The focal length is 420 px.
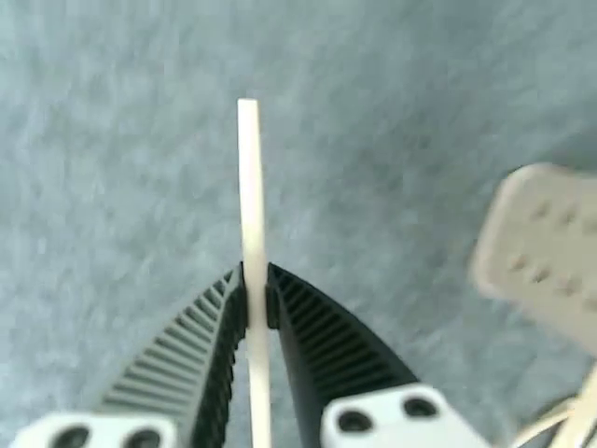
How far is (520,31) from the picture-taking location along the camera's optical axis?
7.65 inches

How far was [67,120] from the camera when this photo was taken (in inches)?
7.51

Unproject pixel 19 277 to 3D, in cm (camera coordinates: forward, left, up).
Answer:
(20.4, 13.4, -2.4)

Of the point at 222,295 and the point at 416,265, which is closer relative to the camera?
the point at 222,295

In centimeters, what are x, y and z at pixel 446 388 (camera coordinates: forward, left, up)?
(23.0, -8.1, -8.7)

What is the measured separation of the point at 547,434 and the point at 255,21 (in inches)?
10.62

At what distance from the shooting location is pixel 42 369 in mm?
216

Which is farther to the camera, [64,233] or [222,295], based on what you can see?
[64,233]

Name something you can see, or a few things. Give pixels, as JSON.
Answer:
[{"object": "held chopstick", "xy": [248, 186]}]

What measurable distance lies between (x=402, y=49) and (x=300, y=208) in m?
0.087

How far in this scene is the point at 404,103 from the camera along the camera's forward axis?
19.8 cm

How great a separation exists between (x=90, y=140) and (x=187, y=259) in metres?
0.070

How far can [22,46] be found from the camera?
0.183 meters

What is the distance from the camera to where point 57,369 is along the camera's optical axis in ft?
0.710

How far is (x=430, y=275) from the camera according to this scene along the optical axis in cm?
21.6

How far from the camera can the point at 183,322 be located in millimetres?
105

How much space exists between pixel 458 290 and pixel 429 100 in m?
0.097
